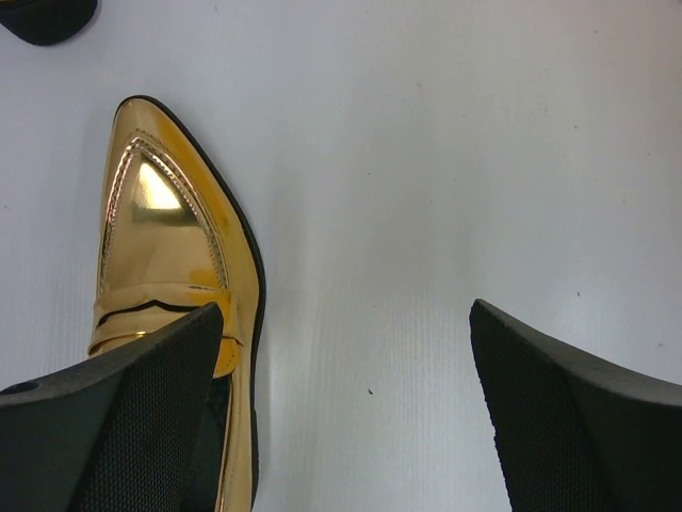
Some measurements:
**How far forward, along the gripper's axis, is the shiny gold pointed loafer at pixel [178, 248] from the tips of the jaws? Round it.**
3 inches

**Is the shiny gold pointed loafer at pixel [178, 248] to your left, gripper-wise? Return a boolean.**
True

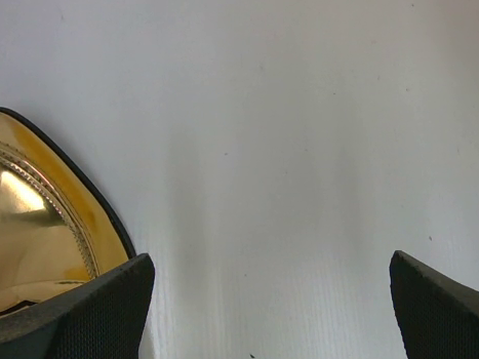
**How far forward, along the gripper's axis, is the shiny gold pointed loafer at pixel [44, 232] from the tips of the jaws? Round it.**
3 inches

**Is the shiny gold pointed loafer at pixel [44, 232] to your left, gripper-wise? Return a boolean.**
True

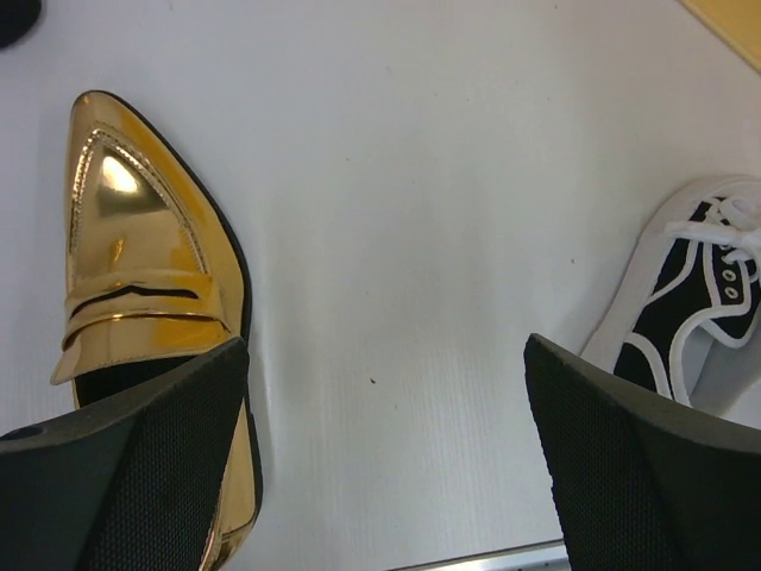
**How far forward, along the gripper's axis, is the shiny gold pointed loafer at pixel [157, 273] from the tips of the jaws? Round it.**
3 inches

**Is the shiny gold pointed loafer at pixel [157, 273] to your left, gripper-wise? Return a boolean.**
True

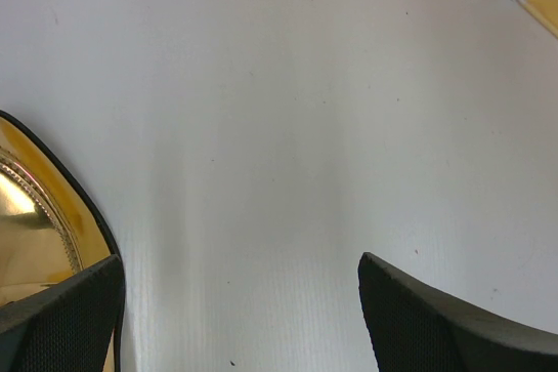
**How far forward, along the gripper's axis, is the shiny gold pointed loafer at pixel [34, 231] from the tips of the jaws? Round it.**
3 inches

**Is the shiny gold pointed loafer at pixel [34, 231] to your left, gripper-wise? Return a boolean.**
True

